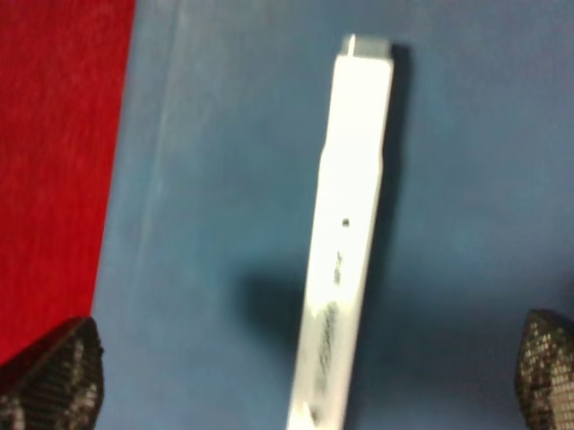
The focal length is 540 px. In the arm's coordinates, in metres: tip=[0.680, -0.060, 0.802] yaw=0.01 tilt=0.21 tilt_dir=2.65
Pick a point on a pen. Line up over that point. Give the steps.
Pen: at (349, 233)
Where the gripper would land: (321, 297)
Offset right in the picture ≈ 0.006 m
Offset up in the picture ≈ 0.020 m
Picture right, in the arm's axes = (cos(yaw), sin(yaw)) = (cos(0.01), sin(0.01)) = (1.000, 0.010)
Picture up, in the arm's axes = (-sin(yaw), cos(yaw)) = (-0.010, 1.000)
Move = offset right × picture right + offset up × picture up = 0.006 × (1.000, 0.010) + 0.020 × (-0.010, 1.000) = (0.006, 0.020) m
Target = tip + move = (0.680, -0.060) + (0.006, 0.020) = (0.686, -0.040) m
Distance to move = √(0.006² + 0.020²) = 0.021 m
Lined up to begin with (within 0.02 m)? 0.021 ≥ 0.02, so no
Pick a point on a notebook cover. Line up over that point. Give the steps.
Notebook cover: at (216, 179)
Where the gripper would land: (321, 297)
Offset right in the picture ≈ -0.033 m
Offset up in the picture ≈ 0.029 m
Picture right, in the arm's axes = (cos(yaw), sin(yaw)) = (cos(0.01), sin(0.01)) = (1.000, 0.010)
Picture up, in the arm's axes = (-sin(yaw), cos(yaw)) = (-0.010, 1.000)
Move = offset right × picture right + offset up × picture up = -0.033 × (1.000, 0.010) + 0.029 × (-0.010, 1.000) = (-0.033, 0.029) m
Target = tip + move = (0.680, -0.060) + (-0.033, 0.029) = (0.647, -0.031) m
Distance to move = √((-0.033)² + 0.029²) = 0.044 m
Lined up to begin with (within 0.02 m)? 0.044 ≥ 0.02, so no
